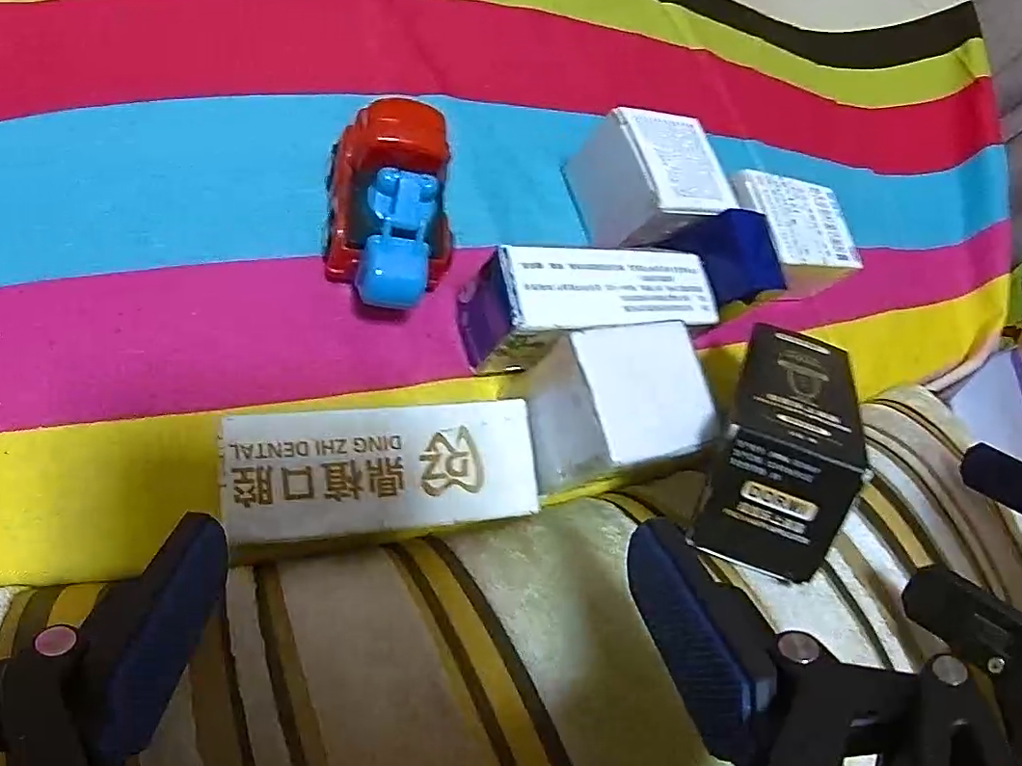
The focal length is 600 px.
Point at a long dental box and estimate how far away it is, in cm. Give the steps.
Pixel: (378, 470)
Edge pixels: (372, 409), (380, 533)
Span in pixels = √((380 - 372)² + (533 - 409)²) = 124 px
Physical span ≈ 2.9 cm
Depth = focal length × physical span / span in pixels = 600 × 2.9 / 124 = 14.0 cm
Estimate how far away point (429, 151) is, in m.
0.152
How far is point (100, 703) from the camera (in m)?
0.061
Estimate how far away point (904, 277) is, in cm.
29.0
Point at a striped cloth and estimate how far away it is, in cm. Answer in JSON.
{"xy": [50, 194], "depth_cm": 14.6}
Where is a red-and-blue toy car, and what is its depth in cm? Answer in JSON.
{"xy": [389, 208], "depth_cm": 14.9}
